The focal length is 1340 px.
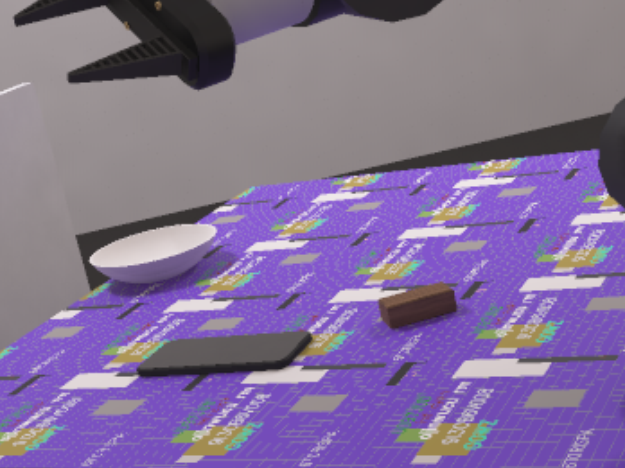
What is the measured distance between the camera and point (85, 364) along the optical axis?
1239mm

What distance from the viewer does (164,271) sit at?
143.8 cm

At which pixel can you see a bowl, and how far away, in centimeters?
(153, 250), 154.8 centimeters

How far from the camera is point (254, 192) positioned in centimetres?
179.4

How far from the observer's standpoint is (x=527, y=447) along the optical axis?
0.879 meters

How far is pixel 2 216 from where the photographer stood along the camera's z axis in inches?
72.87

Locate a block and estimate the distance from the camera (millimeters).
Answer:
[417, 305], 1156 millimeters

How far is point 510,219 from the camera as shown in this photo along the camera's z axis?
140.8cm

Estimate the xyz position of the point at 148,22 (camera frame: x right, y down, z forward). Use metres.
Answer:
(-0.096, -0.124, 0.789)

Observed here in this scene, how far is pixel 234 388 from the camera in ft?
3.604

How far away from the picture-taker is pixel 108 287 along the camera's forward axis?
1485 millimetres

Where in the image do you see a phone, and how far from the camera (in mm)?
(225,354), 1160 mm
